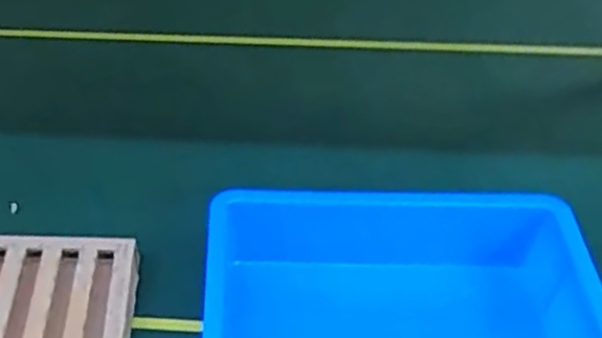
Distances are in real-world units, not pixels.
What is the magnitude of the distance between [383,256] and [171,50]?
1.303ft

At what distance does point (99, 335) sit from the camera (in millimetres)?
558

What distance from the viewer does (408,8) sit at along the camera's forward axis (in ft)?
4.37

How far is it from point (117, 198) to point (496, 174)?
37.7 cm

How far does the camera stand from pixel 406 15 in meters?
1.34

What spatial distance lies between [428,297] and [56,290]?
0.30 m

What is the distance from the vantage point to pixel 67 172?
71.6 cm

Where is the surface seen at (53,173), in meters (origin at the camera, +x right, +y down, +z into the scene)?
(-0.247, 0.004, 0.713)

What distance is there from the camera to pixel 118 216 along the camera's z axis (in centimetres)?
68.0

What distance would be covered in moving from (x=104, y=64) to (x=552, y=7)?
2.658 feet

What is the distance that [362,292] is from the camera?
0.62 meters

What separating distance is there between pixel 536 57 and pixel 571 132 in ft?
0.45

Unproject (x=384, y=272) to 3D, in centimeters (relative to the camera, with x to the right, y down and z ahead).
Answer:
(6.8, 8.7, 62.9)

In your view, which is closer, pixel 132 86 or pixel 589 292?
pixel 589 292

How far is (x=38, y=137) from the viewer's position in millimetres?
749

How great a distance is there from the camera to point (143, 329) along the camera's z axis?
1.944ft

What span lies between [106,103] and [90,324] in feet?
1.00

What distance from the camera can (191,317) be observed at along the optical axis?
1.994ft

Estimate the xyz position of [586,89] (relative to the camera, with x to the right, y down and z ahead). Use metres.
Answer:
(0.312, -0.087, 0.870)
